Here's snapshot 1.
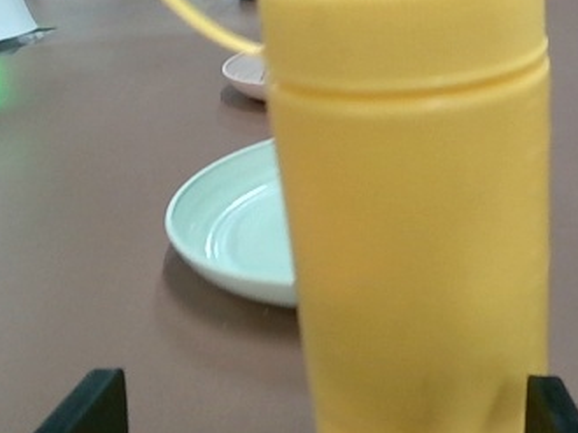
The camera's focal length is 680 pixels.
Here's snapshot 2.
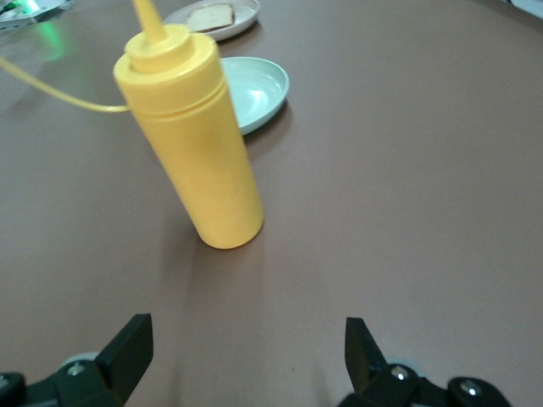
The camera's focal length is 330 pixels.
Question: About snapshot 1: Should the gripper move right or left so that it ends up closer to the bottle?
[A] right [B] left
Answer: [A] right

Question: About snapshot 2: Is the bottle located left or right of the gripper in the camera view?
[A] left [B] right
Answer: [A] left

